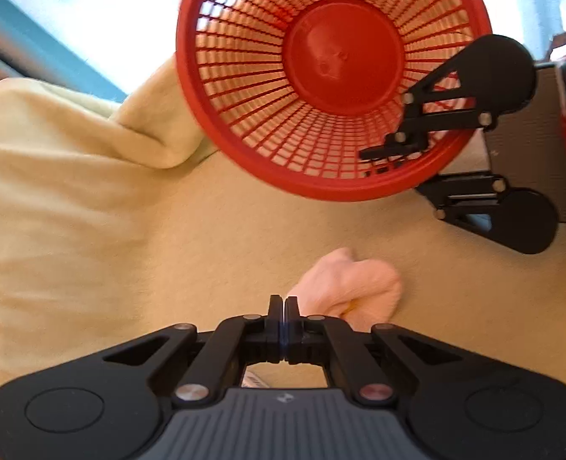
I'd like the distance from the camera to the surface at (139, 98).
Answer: Maybe 43.1 centimeters.
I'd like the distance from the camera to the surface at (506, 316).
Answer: Maybe 15.1 centimeters.
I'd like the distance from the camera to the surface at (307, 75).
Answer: Maybe 27.0 centimeters.
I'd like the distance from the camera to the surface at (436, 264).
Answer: Maybe 19.8 centimeters.
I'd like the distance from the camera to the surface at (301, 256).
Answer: Maybe 27.8 centimeters.
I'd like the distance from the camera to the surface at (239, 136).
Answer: Maybe 21.9 centimeters.
